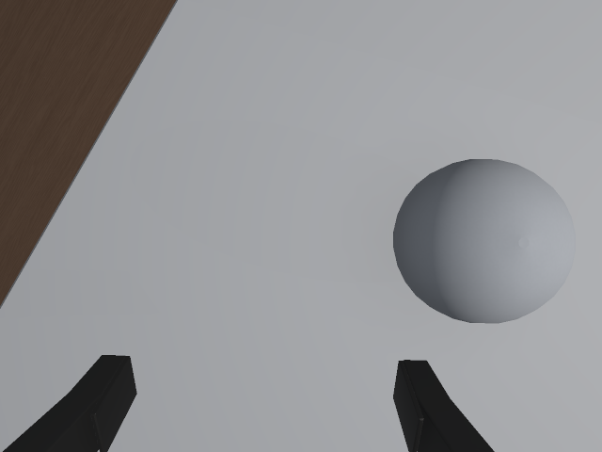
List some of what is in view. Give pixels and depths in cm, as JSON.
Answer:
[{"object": "ball", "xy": [483, 241], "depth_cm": 12.4}]

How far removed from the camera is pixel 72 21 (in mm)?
1007

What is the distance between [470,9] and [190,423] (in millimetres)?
252

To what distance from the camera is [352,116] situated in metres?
0.19

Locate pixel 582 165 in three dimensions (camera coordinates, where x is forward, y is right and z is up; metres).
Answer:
(0.189, 0.142, 0.031)

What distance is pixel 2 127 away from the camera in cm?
100.2

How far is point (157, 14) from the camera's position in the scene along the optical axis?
1008 mm

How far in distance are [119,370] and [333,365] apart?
0.335 ft

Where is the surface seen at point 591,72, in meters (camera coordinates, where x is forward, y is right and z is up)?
(0.190, 0.147, 0.078)

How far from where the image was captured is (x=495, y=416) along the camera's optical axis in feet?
0.61

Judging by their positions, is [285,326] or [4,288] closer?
[285,326]

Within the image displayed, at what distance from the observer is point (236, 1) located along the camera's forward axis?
19.0 centimetres

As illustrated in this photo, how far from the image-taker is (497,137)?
18.9 centimetres

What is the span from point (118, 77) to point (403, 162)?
3.426 feet

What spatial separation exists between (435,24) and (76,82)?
1.09 m

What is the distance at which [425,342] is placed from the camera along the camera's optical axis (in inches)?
7.38

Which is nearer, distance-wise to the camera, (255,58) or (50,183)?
(255,58)
